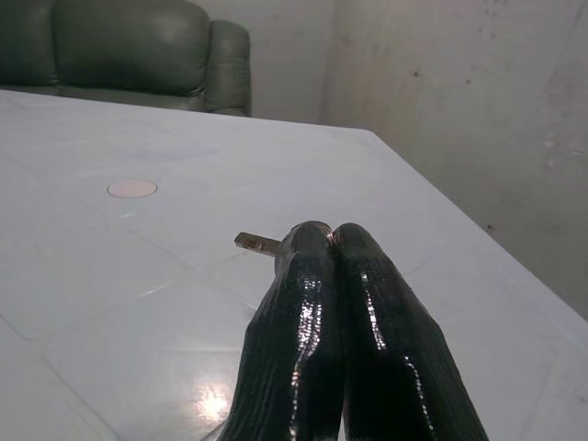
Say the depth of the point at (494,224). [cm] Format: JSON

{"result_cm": 58.9}

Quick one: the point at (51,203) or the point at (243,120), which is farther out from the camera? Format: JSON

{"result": "point at (243,120)"}

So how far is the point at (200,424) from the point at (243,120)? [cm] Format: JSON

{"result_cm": 74.1}

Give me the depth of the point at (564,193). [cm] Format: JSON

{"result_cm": 47.1}

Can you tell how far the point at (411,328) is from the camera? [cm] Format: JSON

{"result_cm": 6.3}

